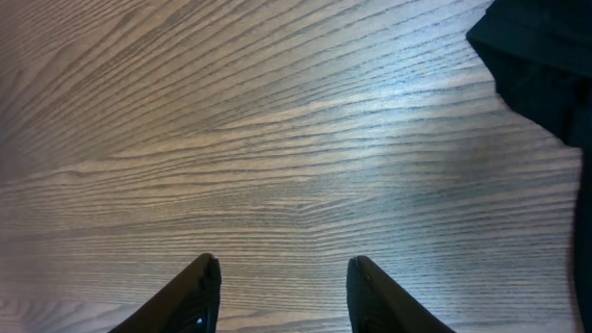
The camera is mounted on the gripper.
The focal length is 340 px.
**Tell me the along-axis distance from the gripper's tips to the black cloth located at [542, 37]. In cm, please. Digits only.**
10.5

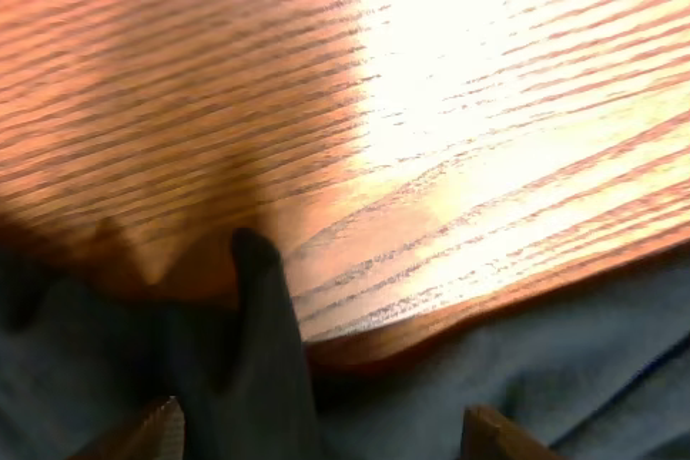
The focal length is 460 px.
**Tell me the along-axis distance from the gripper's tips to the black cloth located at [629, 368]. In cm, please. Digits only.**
5.9

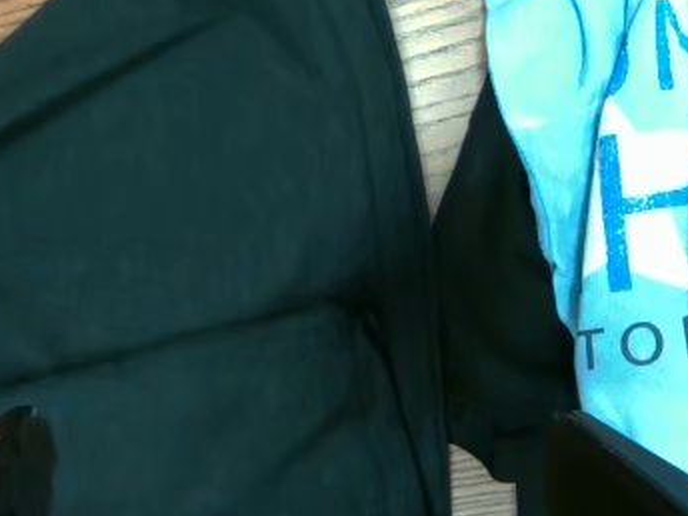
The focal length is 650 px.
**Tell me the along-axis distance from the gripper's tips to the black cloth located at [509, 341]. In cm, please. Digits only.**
14.4

